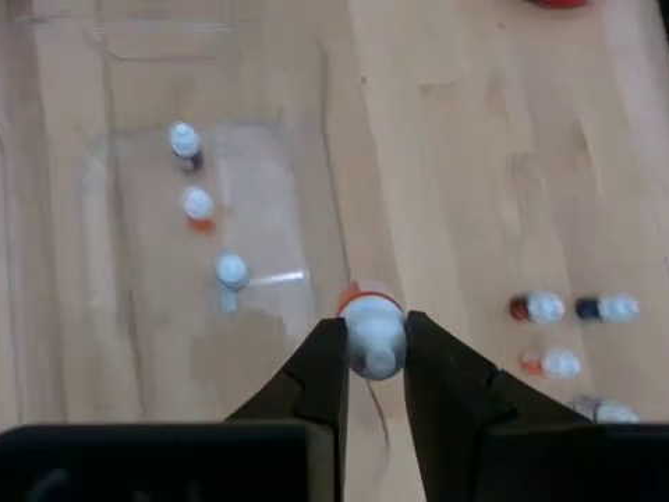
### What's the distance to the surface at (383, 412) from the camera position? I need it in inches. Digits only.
12

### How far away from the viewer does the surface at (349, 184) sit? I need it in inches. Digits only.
13

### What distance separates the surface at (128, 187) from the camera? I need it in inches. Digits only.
12

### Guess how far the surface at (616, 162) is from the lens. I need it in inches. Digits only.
15

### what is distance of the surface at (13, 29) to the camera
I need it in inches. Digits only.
12

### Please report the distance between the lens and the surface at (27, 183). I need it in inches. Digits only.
12

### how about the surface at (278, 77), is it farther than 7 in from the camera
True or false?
True

